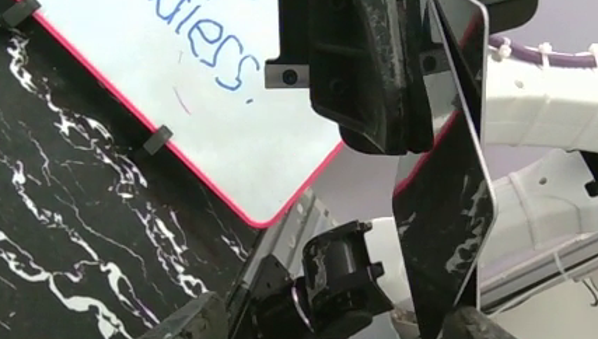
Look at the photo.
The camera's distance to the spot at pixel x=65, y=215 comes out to 47.8 centimeters.
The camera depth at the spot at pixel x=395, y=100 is 16.7 centimeters.
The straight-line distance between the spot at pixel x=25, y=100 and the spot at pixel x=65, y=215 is 10.7 centimeters.
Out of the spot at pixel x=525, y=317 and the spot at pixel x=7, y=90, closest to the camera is the spot at pixel x=7, y=90.
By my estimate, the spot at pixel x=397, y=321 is 86.7 centimeters from the camera.
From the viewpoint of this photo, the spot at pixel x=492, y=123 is 38.5 centimeters away.
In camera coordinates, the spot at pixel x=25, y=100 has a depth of 51.5 centimeters.
